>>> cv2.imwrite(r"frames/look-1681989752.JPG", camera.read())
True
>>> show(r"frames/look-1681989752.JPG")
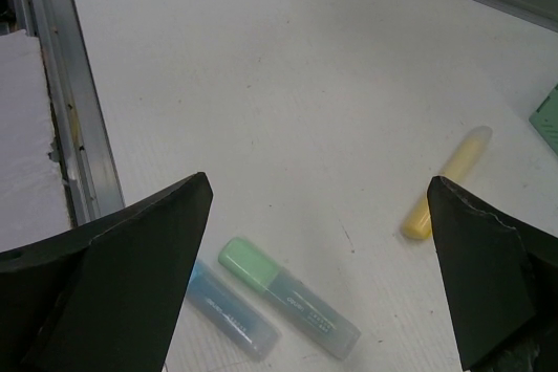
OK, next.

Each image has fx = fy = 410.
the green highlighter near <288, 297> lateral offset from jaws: left: 0.029m
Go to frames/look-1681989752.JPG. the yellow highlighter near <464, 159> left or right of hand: right
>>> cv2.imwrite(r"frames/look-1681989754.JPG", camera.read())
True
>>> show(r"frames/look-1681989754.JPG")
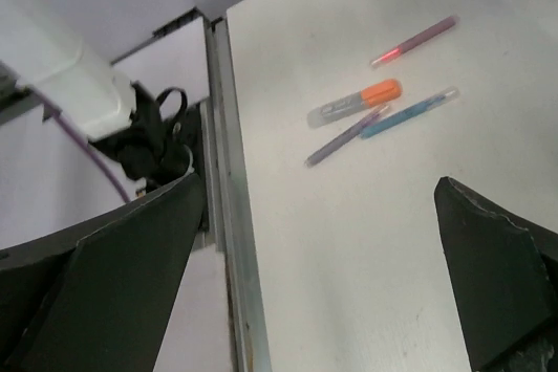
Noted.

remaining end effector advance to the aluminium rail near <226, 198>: 0.191m
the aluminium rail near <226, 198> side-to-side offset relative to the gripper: left: 0.136m
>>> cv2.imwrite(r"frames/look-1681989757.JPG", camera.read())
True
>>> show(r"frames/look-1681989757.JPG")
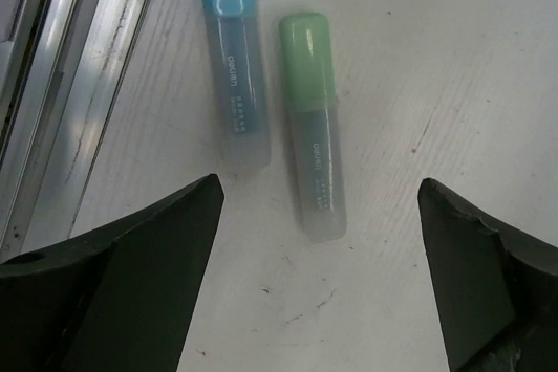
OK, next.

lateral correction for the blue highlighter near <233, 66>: left
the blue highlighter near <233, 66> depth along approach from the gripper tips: 0.065m
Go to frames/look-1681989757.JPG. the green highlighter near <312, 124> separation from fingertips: 0.062m
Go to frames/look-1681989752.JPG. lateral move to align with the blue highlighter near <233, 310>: left: 0.068m
